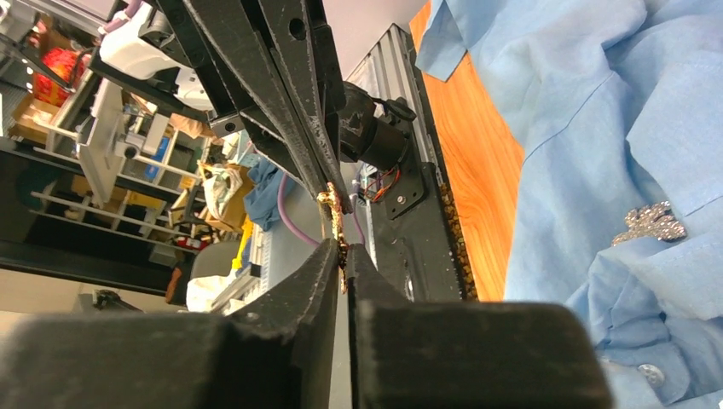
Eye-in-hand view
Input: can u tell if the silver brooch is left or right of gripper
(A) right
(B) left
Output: A
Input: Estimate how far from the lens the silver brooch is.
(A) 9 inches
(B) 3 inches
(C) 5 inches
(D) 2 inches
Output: A
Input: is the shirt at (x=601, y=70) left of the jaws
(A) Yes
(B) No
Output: B
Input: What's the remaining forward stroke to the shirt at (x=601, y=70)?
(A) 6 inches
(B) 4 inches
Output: A
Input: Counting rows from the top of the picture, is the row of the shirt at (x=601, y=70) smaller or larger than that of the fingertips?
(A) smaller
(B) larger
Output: A
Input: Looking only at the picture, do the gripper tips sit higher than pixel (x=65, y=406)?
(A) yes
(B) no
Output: A
